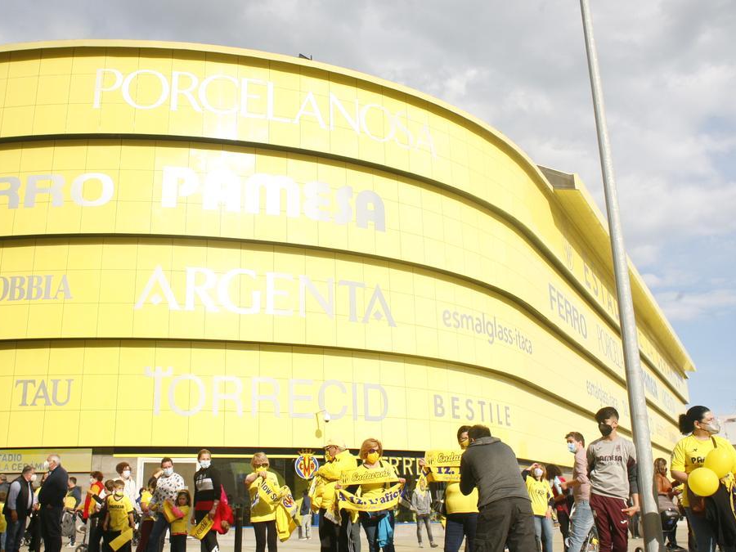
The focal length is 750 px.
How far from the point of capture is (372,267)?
29717 mm

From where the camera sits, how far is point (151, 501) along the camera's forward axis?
34.6 feet

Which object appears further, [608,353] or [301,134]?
[608,353]

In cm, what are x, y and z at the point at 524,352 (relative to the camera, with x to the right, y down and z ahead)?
(755, 371, 3651)

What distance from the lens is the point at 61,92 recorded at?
27.1 metres

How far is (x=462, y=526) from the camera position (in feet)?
30.5

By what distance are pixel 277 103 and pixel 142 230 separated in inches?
288

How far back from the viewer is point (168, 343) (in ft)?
84.6

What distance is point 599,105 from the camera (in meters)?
11.5

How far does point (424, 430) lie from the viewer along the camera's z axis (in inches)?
1160

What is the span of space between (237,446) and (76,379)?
5.91 metres

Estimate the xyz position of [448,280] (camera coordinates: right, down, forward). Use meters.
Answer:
(3.44, 0.17, 32.19)

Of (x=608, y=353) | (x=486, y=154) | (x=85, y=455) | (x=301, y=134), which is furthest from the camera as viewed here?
(x=608, y=353)

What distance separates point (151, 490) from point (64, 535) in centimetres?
1176

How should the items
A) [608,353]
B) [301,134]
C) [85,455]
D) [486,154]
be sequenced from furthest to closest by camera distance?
[608,353]
[486,154]
[301,134]
[85,455]

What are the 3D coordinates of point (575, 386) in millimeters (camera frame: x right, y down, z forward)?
(12200, 6505, 44672)

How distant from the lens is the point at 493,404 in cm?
3309

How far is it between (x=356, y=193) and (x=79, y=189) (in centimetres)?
1038

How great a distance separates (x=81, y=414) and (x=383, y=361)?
11.2m

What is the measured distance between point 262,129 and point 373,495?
2076 centimetres

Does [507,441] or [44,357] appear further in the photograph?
[507,441]

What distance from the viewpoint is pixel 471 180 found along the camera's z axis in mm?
34148

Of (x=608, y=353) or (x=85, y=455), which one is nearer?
(x=85, y=455)
